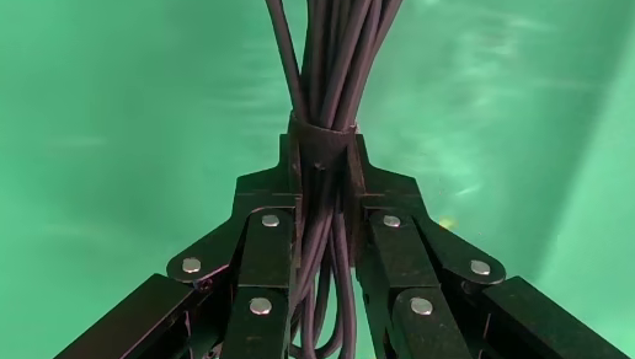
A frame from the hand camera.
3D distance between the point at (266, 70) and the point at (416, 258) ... 119 millimetres.
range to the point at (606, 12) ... 198 millimetres.
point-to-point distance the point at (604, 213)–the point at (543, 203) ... 25 millimetres.
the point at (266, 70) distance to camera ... 205 millimetres.
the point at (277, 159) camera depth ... 215 millimetres.
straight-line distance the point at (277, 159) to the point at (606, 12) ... 135 millimetres.
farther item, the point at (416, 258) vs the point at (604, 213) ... The point at (604, 213).
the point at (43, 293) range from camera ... 235 millimetres.
